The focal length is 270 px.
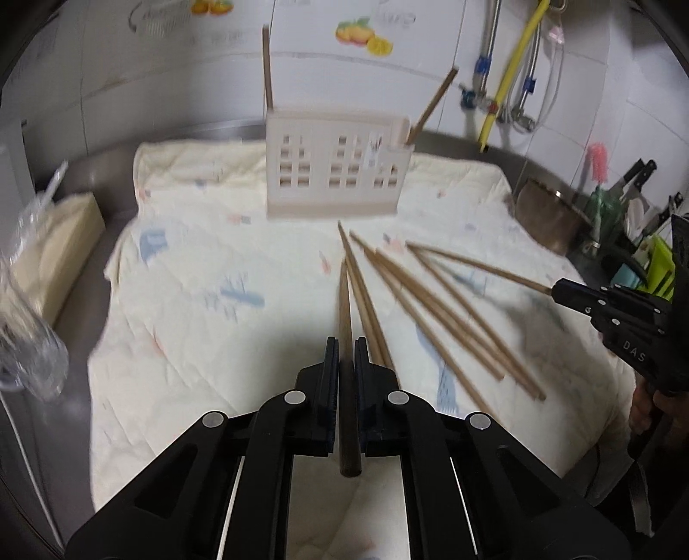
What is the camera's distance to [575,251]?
1.270 ft

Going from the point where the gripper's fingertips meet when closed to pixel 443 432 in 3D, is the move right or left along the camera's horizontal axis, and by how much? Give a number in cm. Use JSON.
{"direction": "right", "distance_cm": 2.7}

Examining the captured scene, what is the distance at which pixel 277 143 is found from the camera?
267 millimetres

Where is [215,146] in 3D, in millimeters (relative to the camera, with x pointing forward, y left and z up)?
(311, 188, 188)

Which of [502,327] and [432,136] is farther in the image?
[432,136]

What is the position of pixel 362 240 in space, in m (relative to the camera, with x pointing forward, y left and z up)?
(0.323, -0.019, 0.046)

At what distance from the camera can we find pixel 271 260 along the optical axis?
0.913ft

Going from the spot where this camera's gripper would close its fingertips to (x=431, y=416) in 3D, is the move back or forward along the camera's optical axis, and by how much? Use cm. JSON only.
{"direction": "back", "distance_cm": 6.2}

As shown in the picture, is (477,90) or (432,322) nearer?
(432,322)

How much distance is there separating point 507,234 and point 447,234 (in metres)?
0.146

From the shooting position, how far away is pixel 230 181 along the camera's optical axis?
35.3cm

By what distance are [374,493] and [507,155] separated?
0.683 m

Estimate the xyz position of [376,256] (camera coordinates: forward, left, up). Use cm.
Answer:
(30.0, -3.3, 2.5)

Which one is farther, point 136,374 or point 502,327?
point 502,327

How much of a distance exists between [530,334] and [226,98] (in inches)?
20.42

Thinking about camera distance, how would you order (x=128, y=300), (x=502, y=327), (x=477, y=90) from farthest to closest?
1. (x=477, y=90)
2. (x=502, y=327)
3. (x=128, y=300)

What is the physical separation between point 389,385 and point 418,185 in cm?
44.7

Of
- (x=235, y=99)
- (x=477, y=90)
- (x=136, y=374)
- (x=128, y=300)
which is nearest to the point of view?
(x=136, y=374)

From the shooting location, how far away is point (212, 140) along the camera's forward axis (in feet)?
1.038

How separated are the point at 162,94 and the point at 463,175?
0.577 m

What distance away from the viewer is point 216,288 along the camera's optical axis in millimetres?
238

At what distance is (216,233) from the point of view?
0.974 feet

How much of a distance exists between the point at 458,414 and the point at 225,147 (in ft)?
1.372

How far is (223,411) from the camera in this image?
15.8cm

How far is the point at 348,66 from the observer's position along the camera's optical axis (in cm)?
32.4

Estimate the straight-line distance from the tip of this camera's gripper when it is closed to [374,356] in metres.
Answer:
0.088

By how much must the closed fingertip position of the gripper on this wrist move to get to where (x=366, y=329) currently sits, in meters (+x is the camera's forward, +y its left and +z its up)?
(0.099, -0.017, -0.010)
